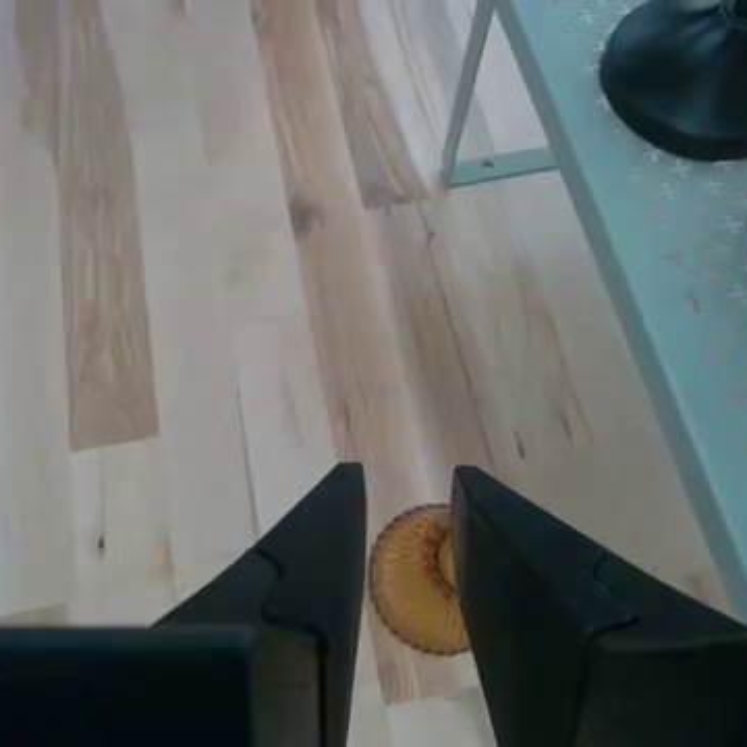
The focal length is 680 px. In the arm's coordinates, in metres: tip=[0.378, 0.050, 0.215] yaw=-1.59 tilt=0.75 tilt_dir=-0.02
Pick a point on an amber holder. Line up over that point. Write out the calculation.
Amber holder: pixel (413, 582)
Where the gripper would land: (369, 600)
Offset right in the picture ≈ 0.021 m
Offset up in the picture ≈ 0.008 m
Picture right, in the arm's axes = (cos(yaw), sin(yaw)) = (cos(-1.59), sin(-1.59)) = (-0.019, -1.000)
Picture up, in the arm's axes = (-sin(yaw), cos(yaw)) = (1.000, -0.019)
Move = offset right × picture right + offset up × picture up = 0.021 × (-0.019, -1.000) + 0.008 × (1.000, -0.019) = (0.008, -0.021) m
Target = tip + move = (0.378, 0.050) + (0.008, -0.021) = (0.386, 0.029) m
Distance to move = √(0.008² + (-0.021)²) = 0.022 m
Lined up before the move (within 0.02 m)? 0.022 ≥ 0.02, so no
